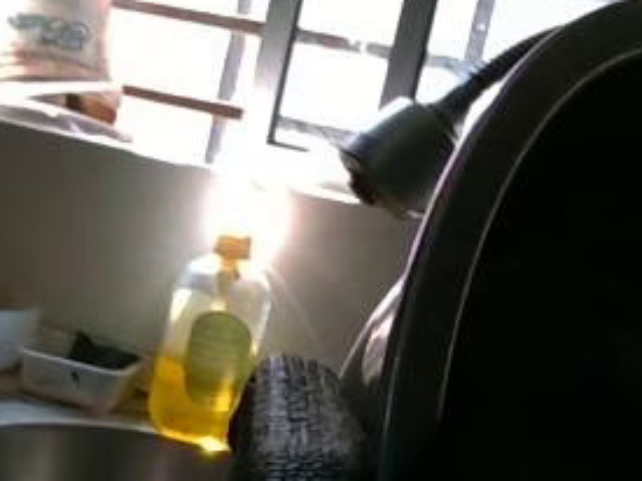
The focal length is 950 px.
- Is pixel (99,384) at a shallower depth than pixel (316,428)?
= no
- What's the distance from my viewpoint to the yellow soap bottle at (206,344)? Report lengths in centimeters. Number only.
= 64.6
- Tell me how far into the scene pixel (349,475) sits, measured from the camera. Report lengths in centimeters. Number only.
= 7.5
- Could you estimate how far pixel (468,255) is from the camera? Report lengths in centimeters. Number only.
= 9.1
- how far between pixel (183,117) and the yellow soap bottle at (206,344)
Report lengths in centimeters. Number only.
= 32.7
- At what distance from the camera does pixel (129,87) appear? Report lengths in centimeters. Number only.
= 93.0
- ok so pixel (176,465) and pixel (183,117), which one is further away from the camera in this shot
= pixel (183,117)
